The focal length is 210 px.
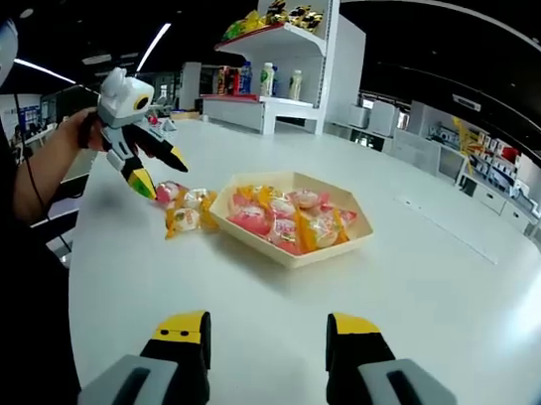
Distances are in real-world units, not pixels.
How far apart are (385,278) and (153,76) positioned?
6357mm

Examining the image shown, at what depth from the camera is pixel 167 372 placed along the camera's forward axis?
4.6 cm

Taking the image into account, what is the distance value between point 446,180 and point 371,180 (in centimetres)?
165.1

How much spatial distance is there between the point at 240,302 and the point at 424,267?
245mm

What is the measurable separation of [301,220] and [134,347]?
203 millimetres

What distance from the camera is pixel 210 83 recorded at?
5.566m

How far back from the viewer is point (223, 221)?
21.9cm

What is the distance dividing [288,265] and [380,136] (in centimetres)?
238.7

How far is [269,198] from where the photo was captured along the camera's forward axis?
0.885 ft

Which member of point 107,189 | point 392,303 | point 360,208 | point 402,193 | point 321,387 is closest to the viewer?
point 321,387

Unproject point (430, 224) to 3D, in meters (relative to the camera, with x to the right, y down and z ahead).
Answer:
(0.324, 0.040, 0.333)

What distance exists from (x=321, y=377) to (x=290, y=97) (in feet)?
3.651

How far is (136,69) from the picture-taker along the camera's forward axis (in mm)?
4030

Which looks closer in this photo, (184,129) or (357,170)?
(357,170)

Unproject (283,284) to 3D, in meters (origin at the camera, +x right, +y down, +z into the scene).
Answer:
(0.013, 0.078, 0.189)

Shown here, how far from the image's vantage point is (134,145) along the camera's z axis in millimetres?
281

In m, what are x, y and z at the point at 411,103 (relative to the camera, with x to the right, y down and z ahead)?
(3.852, -2.771, 4.331)

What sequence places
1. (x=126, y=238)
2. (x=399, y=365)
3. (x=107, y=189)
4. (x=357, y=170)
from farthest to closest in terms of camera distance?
(x=357, y=170)
(x=107, y=189)
(x=126, y=238)
(x=399, y=365)

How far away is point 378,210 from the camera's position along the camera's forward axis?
13.88 inches

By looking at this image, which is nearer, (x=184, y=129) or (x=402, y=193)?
(x=402, y=193)

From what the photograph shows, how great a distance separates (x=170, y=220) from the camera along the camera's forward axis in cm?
23.9

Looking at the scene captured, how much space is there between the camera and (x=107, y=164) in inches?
17.12
